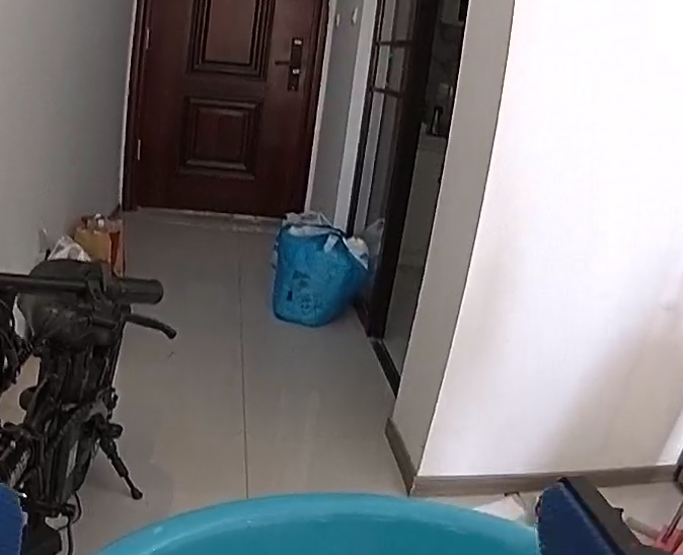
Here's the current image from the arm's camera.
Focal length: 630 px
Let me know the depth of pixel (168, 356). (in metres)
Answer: 2.22 metres or so.
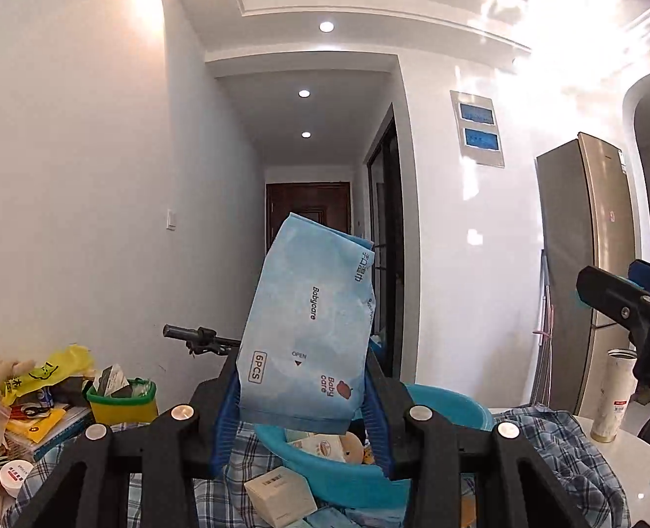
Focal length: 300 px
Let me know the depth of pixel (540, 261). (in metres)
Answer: 1.64 metres or so.
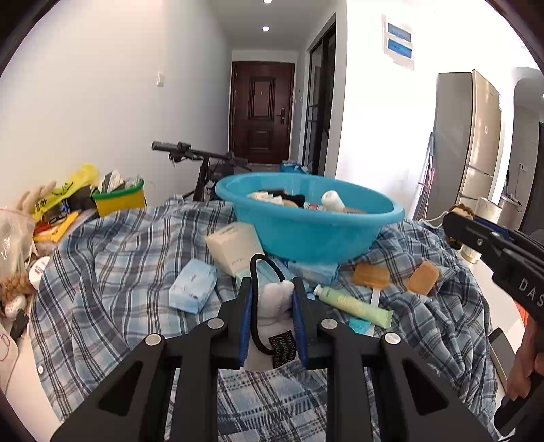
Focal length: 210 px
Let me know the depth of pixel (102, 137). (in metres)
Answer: 0.60 metres or so.
